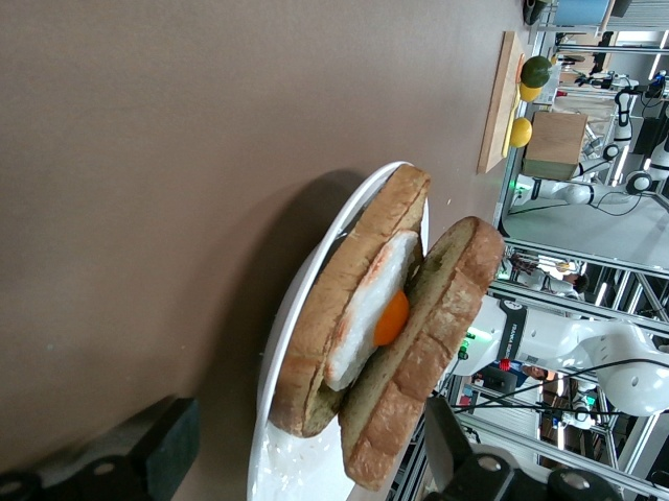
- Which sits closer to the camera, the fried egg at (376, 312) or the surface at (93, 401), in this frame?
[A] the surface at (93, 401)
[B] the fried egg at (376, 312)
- [A] the surface at (93, 401)
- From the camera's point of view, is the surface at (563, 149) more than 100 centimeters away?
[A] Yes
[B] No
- [A] Yes
